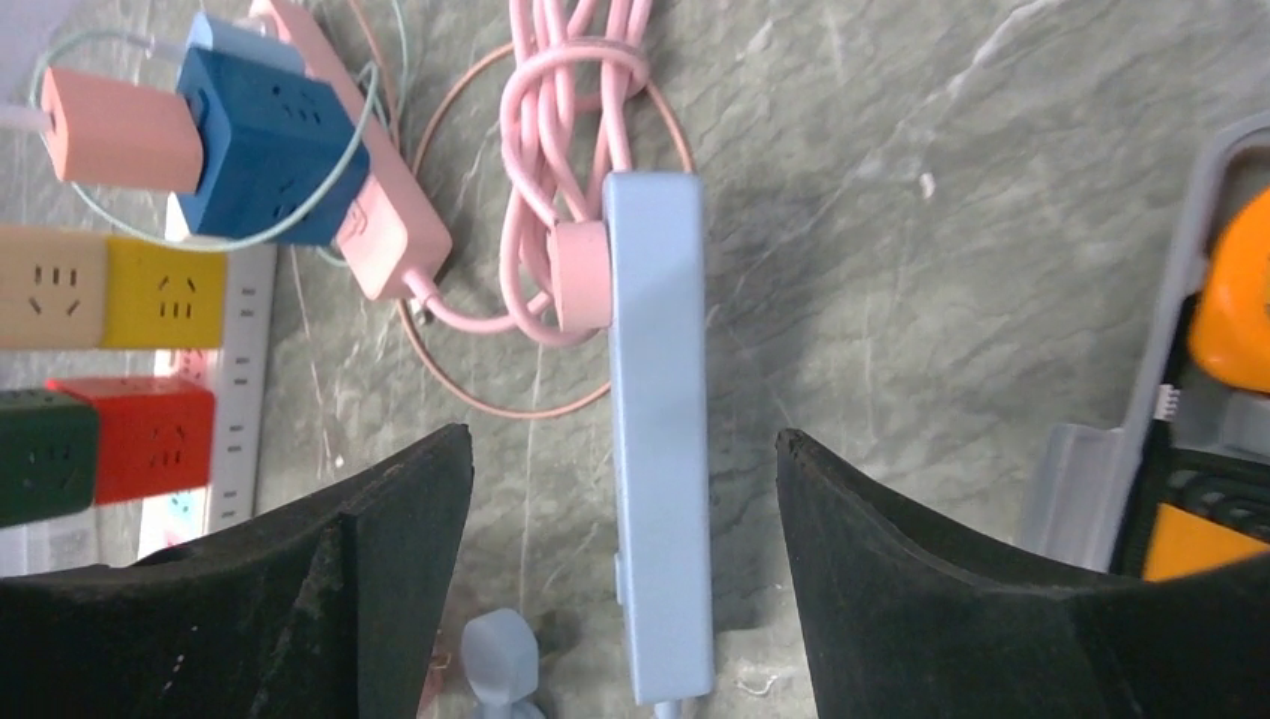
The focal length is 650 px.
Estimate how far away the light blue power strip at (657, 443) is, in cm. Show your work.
Actual size ≈ 2.8 cm
Edge pixels: (614, 444), (705, 442)
Size in the image = √((705 - 614)² + (444 - 442)²) = 91 px
Distance = focal length × actual size / size in the image = 650 × 2.8 / 91 = 20.0 cm
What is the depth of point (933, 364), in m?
0.210
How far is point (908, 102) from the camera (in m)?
0.213
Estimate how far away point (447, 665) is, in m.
0.323
